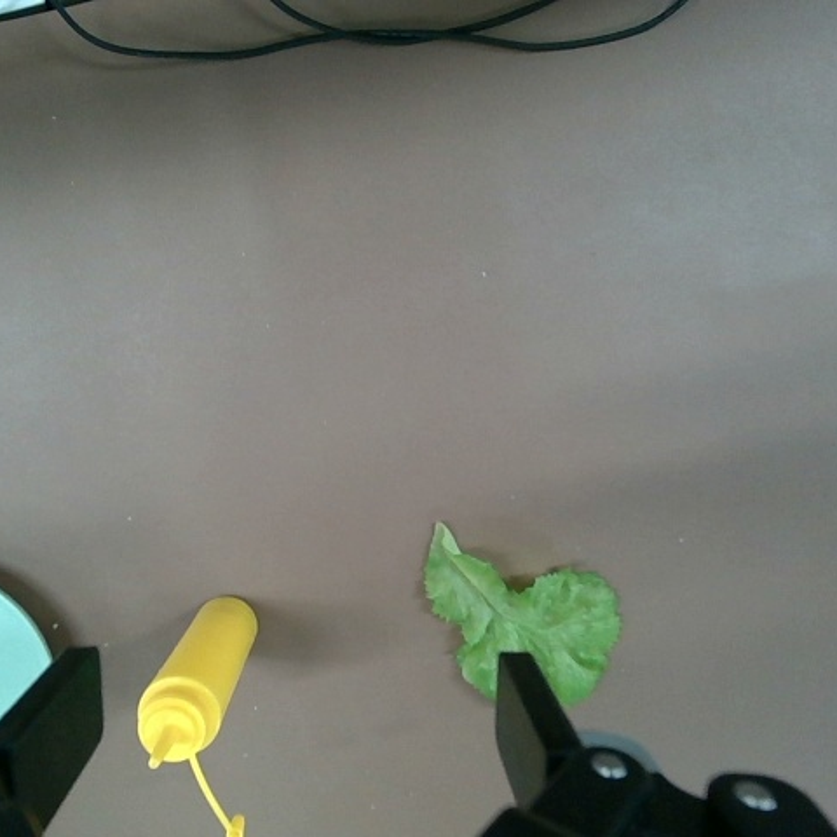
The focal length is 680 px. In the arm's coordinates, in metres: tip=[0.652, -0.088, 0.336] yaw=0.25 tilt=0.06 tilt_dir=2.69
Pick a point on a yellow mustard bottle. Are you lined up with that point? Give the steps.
Yellow mustard bottle: pixel (197, 672)
Where the gripper would land: (349, 465)
Error right in the picture ≈ -0.087 m
Error up in the picture ≈ -0.106 m
Picture right, in the arm's axes = (cos(yaw), sin(yaw)) = (cos(0.25), sin(0.25)) = (0.969, 0.247)
Picture up, in the arm's axes = (-sin(yaw), cos(yaw)) = (-0.247, 0.969)
Move = error right × picture right + error up × picture up = -0.087 × (0.969, 0.247) + (-0.106) × (-0.247, 0.969) = (-0.058, -0.124) m
New position = tip + move = (0.652, -0.088) + (-0.058, -0.124) = (0.594, -0.212) m
Distance to move = √((-0.058)² + (-0.124)²) = 0.137 m
Lined up (within 0.02 m)? 0.137 ≥ 0.02, so no
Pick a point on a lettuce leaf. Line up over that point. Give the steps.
Lettuce leaf: pixel (529, 628)
Where the gripper would land: (349, 465)
Error right in the picture ≈ 0.133 m
Error up in the picture ≈ -0.125 m
Picture right, in the arm's axes = (cos(yaw), sin(yaw)) = (cos(0.25), sin(0.25)) = (0.969, 0.247)
Picture up, in the arm's axes = (-sin(yaw), cos(yaw)) = (-0.247, 0.969)
Move = error right × picture right + error up × picture up = 0.133 × (0.969, 0.247) + (-0.125) × (-0.247, 0.969) = (0.160, -0.088) m
New position = tip + move = (0.652, -0.088) + (0.160, -0.088) = (0.812, -0.176) m
Distance to move = √(0.160² + (-0.088)²) = 0.183 m
Lined up to begin with (within 0.02 m)? 0.183 ≥ 0.02, so no
